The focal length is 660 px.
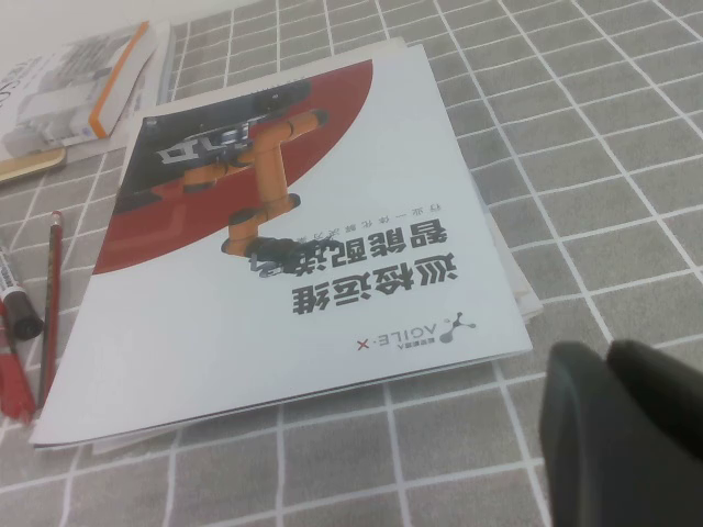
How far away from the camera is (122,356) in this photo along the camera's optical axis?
1.034ft

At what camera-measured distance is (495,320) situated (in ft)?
0.900

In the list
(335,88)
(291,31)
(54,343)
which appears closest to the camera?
(54,343)

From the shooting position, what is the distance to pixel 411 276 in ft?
1.007

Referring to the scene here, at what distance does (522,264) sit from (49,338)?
0.857 feet

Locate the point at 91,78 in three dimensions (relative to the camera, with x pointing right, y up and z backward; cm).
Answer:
(-21.7, 16.7, -58.0)

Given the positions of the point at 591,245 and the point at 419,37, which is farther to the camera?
the point at 419,37

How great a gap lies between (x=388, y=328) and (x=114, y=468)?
136mm

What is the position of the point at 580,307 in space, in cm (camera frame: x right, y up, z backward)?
(10.5, -1.6, -29.5)

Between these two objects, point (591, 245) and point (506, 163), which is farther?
point (506, 163)

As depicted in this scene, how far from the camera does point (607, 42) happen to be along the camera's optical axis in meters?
0.461

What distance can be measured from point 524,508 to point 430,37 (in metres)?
0.413

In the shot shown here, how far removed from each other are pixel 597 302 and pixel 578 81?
0.198 metres

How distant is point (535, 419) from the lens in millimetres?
259

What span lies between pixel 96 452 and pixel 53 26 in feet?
1.957

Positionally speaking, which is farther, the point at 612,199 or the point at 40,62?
the point at 40,62

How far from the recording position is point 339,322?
297 mm

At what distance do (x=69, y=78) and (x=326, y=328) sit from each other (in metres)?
0.428

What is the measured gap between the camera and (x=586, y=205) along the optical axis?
0.343m

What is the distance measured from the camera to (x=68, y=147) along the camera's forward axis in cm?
53.6

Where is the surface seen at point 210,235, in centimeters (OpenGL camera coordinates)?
(-7.4, 2.0, -37.2)

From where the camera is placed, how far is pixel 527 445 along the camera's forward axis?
9.93 inches

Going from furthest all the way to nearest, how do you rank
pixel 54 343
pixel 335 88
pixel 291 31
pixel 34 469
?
pixel 291 31
pixel 335 88
pixel 54 343
pixel 34 469
